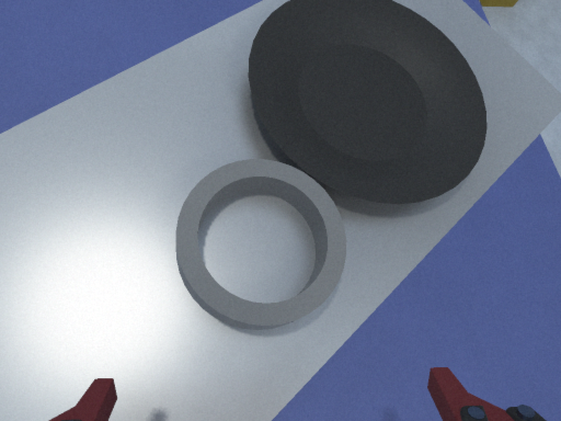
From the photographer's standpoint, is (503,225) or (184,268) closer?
(184,268)

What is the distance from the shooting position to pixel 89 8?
0.984 feet

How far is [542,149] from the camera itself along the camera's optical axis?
0.351m

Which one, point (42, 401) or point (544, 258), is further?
point (544, 258)

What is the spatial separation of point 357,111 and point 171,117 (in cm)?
13.6

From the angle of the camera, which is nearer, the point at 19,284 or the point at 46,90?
the point at 19,284

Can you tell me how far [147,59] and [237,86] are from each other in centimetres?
6.5

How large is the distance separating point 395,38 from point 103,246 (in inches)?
10.72

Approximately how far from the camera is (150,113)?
0.917 feet

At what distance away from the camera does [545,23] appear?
5.290 ft

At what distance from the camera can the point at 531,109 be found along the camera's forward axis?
36.4 centimetres

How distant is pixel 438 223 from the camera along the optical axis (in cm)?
30.0

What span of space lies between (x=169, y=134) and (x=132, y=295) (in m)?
0.107

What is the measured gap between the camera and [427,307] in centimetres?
27.6

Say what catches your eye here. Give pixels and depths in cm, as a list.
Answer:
- plate (368,98): 32.2 cm

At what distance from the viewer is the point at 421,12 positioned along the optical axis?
0.376 meters

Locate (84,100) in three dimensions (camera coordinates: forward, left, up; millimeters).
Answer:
(272, 127, 72)

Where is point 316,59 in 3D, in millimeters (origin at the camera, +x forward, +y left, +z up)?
(323, -27, 116)
